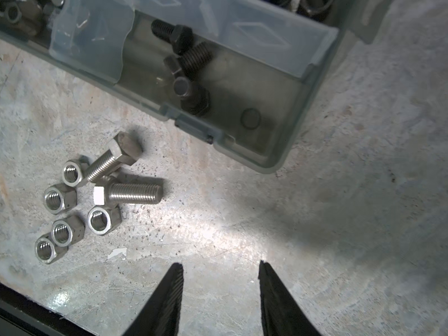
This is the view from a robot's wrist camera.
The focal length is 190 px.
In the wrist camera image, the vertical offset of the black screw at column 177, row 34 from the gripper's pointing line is 10.5 cm up.
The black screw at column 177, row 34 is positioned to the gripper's left.
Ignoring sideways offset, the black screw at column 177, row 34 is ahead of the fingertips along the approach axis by 9.7 cm.
